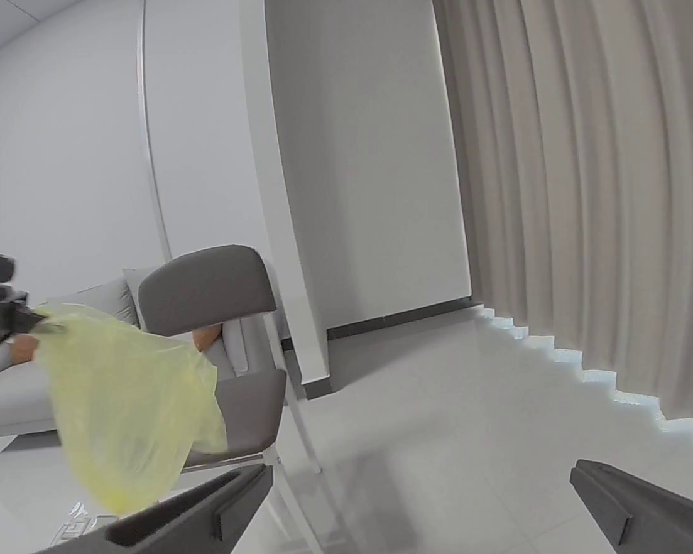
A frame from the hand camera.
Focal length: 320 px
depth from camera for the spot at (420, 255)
2.23 meters
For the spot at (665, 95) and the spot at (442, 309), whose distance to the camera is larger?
the spot at (442, 309)
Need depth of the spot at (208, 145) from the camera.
2.02 meters
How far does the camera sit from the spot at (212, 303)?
0.90 meters
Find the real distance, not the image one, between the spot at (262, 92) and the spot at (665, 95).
1.51 meters
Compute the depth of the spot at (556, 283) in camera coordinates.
1.29 meters
